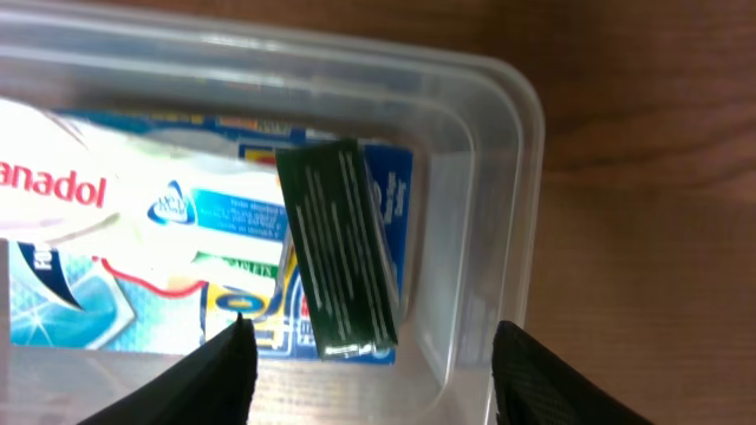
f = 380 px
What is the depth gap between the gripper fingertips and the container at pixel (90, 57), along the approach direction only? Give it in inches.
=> approx. 5.0 in
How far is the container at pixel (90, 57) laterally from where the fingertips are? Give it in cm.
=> 14.0 cm to the left
